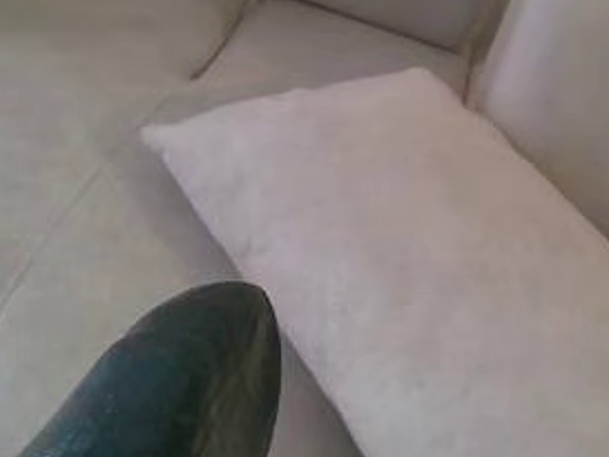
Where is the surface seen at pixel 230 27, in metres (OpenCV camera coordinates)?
(-0.086, -0.237, 1.072)

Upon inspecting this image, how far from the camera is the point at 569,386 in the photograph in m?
0.53

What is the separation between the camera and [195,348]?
8.2cm

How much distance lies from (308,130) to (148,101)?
0.808 feet

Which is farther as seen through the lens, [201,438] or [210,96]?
[210,96]

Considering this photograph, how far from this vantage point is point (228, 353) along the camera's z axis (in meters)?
0.09

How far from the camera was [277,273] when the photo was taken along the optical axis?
622mm

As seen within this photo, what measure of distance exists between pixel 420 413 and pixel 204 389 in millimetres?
472

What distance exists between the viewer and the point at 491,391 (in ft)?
1.74

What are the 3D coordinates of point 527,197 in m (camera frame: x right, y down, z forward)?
(0.172, -0.023, 0.681)

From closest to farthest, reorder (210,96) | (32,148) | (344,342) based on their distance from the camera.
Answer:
(344,342), (32,148), (210,96)

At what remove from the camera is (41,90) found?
0.84 metres

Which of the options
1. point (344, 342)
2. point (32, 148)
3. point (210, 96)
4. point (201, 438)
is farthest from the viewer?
point (210, 96)

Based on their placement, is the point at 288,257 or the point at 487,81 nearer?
the point at 288,257

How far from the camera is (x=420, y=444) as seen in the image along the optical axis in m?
0.52

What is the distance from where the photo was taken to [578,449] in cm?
50.3

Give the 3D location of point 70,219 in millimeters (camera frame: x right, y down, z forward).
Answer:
(-178, -7, 713)

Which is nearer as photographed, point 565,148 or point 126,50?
point 565,148

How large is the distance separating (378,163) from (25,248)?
264mm

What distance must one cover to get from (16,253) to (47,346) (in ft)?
0.29

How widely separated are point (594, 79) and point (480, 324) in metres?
0.33

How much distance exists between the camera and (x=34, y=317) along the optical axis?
635 mm

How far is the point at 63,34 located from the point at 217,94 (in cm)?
16.8
